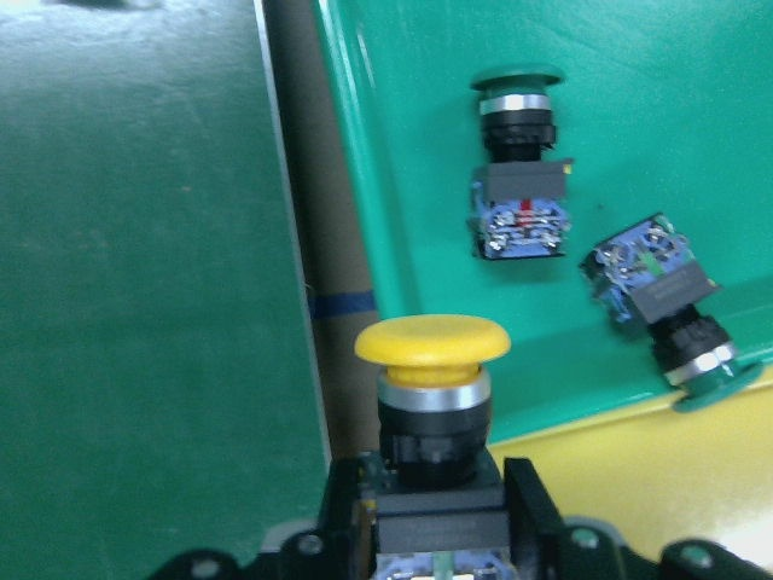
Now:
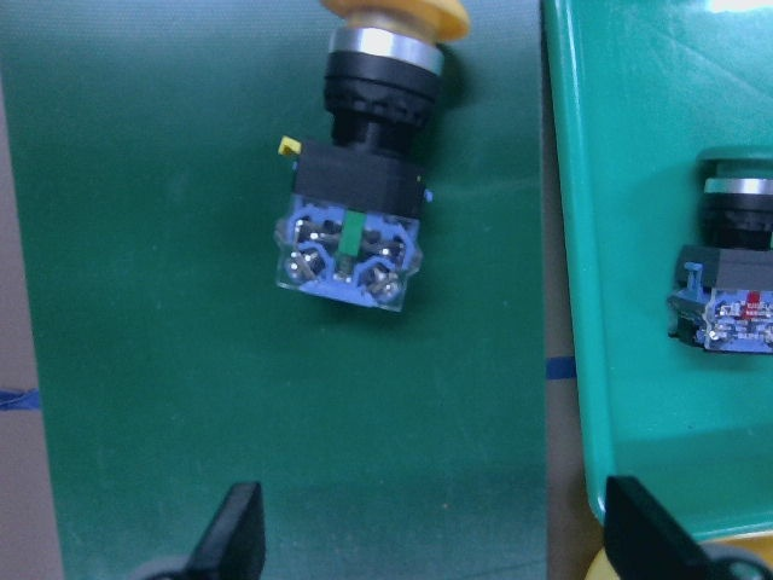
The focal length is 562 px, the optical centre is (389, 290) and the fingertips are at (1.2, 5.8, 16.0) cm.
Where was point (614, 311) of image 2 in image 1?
[417, 238]
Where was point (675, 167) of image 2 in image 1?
[459, 97]
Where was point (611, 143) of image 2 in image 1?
[395, 82]
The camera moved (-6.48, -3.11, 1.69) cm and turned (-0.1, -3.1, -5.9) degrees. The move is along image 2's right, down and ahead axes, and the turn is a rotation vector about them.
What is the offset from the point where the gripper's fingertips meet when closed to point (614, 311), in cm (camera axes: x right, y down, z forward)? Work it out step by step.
Match in image 1: (417, 238)
Lens distortion: small
With the camera's turn undone = (417, 238) rotated by (0.1, 3.1, 5.9) degrees = (453, 242)
Shift in x = 453 − 614 = -161 px
Pixels from centre = 453 − 389 = 64 px
Depth = (focal length × move right − pixels from centre × move ahead) / shift = (562 × (-6.48) − 64 × 1.69) / (-161) = (-3641.76 − 108.16) / (-161) = -3749.92 / (-161) = 23.3 cm
Right of the camera = (x − centre x) × depth / focal length = (614 − 389) × 23.3 / 562 = 9.3 cm
Down from the camera = (y − centre y) × depth / focal length = (311 − 290) × 23.3 / 562 = 0.9 cm
From the fingertips = (right, down, depth) − fingertips = (9.3, 0.9, 23.3) − (1.2, 5.8, 16.0) = (8.1, -4.9, 7.3) cm
Between the fingers? no
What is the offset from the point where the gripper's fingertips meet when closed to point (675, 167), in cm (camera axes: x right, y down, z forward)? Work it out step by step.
Match in image 1: (459, 97)
Lens distortion: small
With the camera's turn undone = (459, 97) rotated by (0.1, 3.1, 5.9) degrees = (510, 104)
Shift in x = 510 − 675 = -165 px
Pixels from centre = 510 − 389 = 121 px
Depth = (focal length × move right − pixels from centre × move ahead) / shift = (562 × (-6.48) − 121 × 1.69) / (-165) = (-3641.76 − 204.49) / (-165) = -3846.25 / (-165) = 23.3 cm
Right of the camera = (x − centre x) × depth / focal length = (675 − 389) × 23.3 / 562 = 11.9 cm
Down from the camera = (y − centre y) × depth / focal length = (167 − 290) × 23.3 / 562 = -5.1 cm
From the fingertips = (right, down, depth) − fingertips = (11.9, -5.1, 23.3) − (1.2, 5.8, 16.0) = (10.7, -10.9, 7.3) cm
Between the fingers? no
